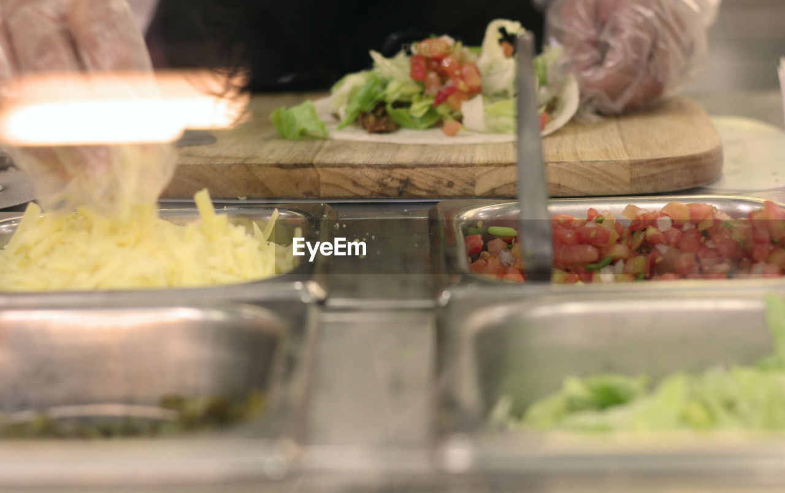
**Question:** Camera distance of the green chopped vegetable at pixel (298, 122)?
**Answer:** Approx. 59.8 centimeters.

**Question:** What distance separates the flour tortilla at pixel (438, 135) from the camera?
**Answer:** Approx. 60.7 centimeters.

**Question:** Is the wooden cutting board nearer the camera than the long metal utensil handle is? True or false?
**Answer:** False.

